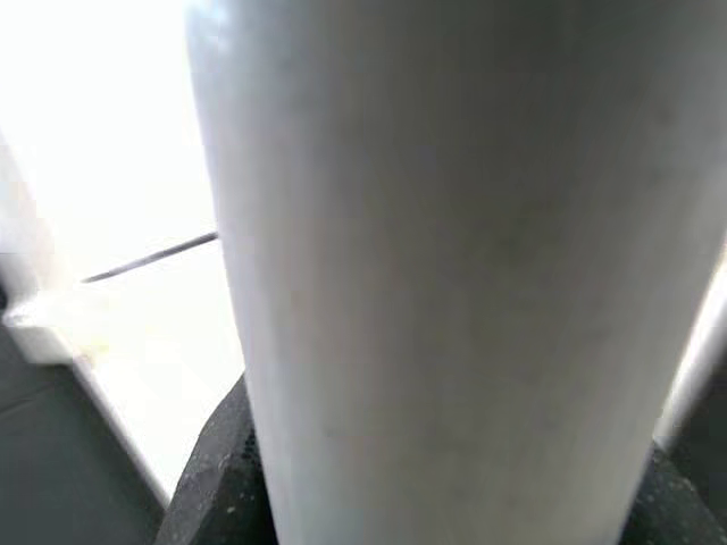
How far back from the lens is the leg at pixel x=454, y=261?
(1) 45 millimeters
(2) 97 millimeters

1

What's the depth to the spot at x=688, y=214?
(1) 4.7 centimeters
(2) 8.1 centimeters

1

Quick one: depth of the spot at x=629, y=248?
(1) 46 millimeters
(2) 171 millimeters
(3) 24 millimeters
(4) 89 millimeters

1

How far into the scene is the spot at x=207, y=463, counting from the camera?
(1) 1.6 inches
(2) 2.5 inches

2

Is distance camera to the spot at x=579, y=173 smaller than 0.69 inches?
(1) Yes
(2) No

2

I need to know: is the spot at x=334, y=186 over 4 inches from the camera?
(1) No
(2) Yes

1

